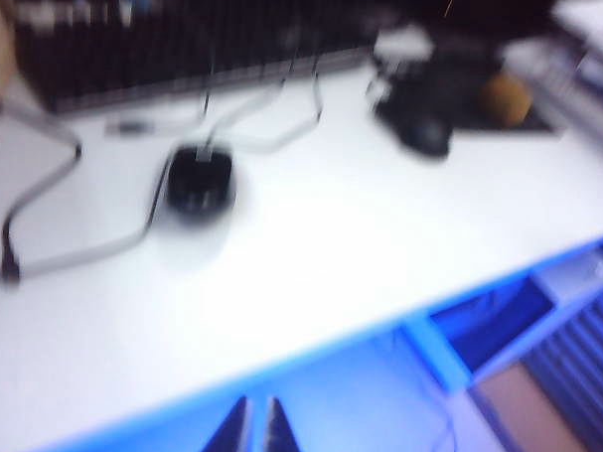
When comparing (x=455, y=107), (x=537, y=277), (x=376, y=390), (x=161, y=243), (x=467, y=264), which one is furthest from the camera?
(x=376, y=390)

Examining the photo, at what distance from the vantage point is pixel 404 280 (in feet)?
1.30

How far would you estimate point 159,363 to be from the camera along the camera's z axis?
0.30 metres

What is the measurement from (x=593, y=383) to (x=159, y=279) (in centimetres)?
115.2

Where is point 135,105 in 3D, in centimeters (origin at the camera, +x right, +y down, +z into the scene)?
(-16.9, -12.2, 46.1)

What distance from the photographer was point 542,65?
0.75 m

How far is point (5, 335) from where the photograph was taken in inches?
11.46

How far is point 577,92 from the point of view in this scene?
0.70m

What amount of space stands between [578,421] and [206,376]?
120.3 cm

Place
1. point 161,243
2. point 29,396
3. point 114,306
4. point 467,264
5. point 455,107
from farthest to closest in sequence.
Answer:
1. point 455,107
2. point 467,264
3. point 161,243
4. point 114,306
5. point 29,396

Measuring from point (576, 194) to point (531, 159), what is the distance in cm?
6.7

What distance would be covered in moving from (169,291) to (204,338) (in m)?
0.05

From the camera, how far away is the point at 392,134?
539mm

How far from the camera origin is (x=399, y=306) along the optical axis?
1.233 ft

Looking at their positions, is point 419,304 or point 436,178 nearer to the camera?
point 419,304

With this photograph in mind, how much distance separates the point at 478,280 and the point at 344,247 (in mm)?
129

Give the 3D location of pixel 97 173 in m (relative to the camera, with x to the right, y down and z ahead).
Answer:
(-0.178, -0.046, 0.397)

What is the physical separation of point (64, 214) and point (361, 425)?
3.003 ft

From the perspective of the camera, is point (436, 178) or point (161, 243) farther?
point (436, 178)

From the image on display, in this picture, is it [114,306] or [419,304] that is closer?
[114,306]

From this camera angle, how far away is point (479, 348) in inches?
41.55

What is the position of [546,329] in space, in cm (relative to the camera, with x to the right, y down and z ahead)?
(55.1, 23.2, 101.8)

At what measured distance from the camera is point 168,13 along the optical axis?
0.51 m
